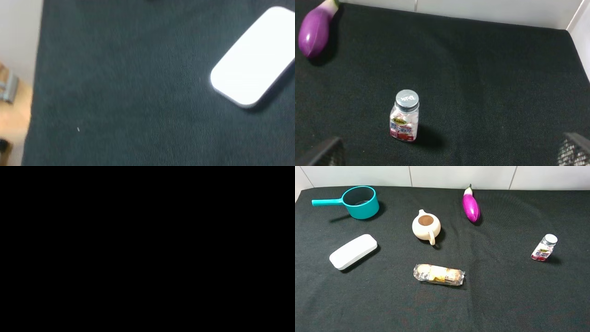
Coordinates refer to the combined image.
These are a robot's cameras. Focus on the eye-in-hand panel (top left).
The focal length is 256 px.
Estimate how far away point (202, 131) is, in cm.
30.5
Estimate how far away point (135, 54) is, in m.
0.357
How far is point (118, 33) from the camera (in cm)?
37.5
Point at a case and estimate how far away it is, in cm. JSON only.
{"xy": [259, 56], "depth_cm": 32.1}
